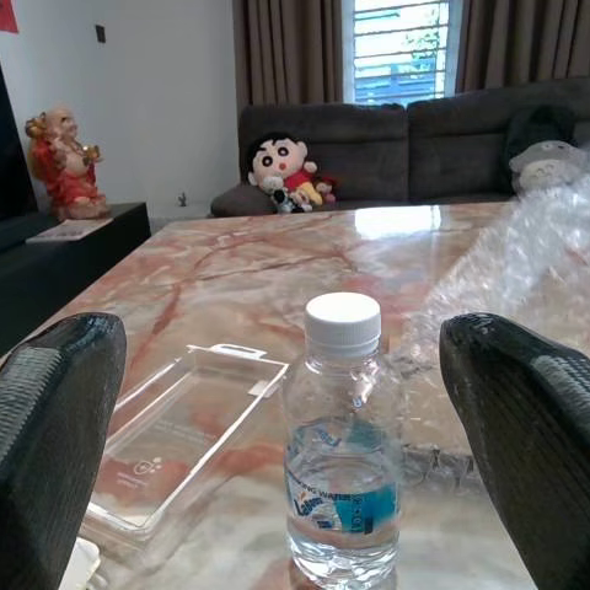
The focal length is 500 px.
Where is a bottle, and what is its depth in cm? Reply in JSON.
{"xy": [339, 398], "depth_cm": 20.0}
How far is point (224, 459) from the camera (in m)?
0.325
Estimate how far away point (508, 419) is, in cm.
7.5
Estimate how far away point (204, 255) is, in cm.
77.6
